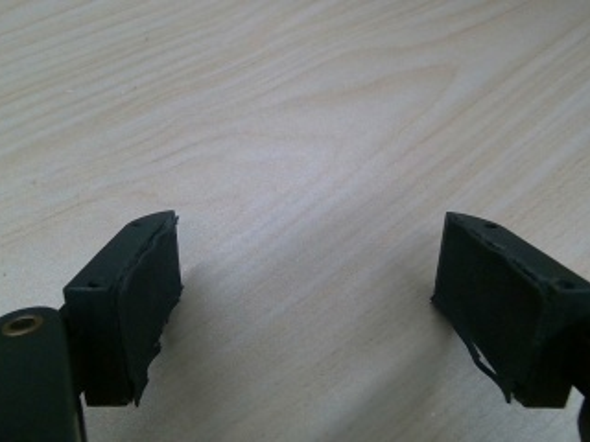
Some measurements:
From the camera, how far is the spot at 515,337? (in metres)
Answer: 0.067 m.
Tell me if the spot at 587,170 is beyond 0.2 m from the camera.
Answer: No.
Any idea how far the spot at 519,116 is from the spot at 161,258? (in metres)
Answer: 0.129 m.
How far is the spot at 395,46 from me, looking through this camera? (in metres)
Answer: 0.156 m.
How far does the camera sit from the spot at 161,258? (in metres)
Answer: 0.081 m.
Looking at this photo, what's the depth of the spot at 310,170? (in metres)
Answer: 0.126 m.
